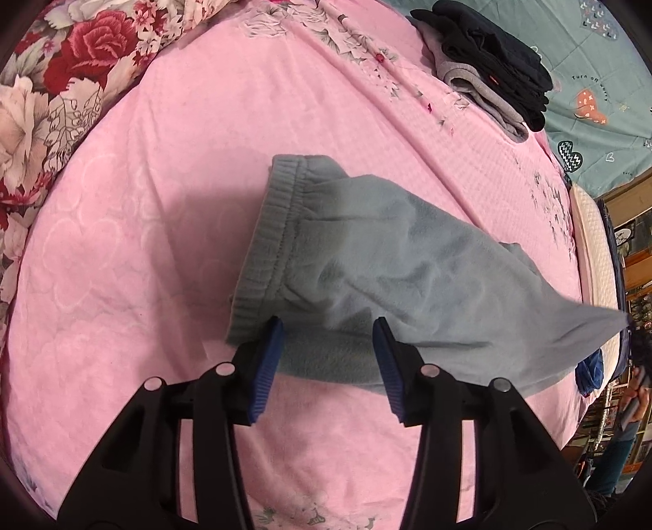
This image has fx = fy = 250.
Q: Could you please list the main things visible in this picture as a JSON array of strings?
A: ["grey-blue garment", "pink floral bedsheet", "folded dark and grey clothes", "red and white floral fabric", "teal patterned fabric", "dark blue cloth", "black gripper fingers", "person's hand"]
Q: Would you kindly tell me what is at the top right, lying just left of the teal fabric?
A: A pile of folded black and grey clothes
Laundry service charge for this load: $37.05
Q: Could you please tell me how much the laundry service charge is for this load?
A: $37.05
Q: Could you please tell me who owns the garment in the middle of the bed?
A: I'm sorry, but the photo doesn't show who owns it.
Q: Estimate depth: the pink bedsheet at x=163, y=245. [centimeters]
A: 11.1 cm
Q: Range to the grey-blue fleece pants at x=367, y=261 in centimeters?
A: 13.7 cm
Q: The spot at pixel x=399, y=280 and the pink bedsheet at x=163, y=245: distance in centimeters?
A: 13.8 cm
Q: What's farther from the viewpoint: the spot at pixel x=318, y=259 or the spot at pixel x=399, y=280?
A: The spot at pixel x=399, y=280
